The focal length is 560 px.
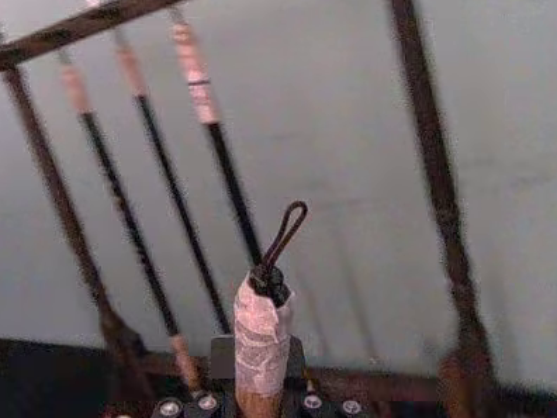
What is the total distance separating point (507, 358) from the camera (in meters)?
0.426

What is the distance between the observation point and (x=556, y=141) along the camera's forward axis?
1.114 feet

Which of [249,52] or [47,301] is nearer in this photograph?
[249,52]

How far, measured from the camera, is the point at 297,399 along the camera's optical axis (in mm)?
144

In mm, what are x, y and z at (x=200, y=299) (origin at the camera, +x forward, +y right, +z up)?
(540, -76, -87)

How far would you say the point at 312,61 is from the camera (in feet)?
1.238

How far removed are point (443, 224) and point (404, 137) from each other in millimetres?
132

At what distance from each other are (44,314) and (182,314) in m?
0.232

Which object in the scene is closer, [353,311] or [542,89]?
[542,89]

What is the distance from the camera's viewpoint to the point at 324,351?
502mm

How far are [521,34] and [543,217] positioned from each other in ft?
0.385

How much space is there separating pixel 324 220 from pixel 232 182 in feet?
0.534

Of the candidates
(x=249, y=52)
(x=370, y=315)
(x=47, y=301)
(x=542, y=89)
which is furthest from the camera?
(x=47, y=301)

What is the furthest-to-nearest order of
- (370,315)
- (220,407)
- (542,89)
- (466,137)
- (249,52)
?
(370,315), (249,52), (466,137), (542,89), (220,407)

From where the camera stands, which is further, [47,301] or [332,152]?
[47,301]

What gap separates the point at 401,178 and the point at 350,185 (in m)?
0.038

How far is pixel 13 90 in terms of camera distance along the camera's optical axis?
1.104 feet

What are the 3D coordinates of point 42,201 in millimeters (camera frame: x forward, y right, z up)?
(578, -254, 7)

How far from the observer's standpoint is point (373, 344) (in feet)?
1.557

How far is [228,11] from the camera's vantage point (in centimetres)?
38.6

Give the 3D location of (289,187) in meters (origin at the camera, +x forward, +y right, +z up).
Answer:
(0.436, 0.008, 0.017)

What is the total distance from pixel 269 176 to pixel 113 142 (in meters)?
0.157

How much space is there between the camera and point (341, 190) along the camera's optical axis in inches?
16.42
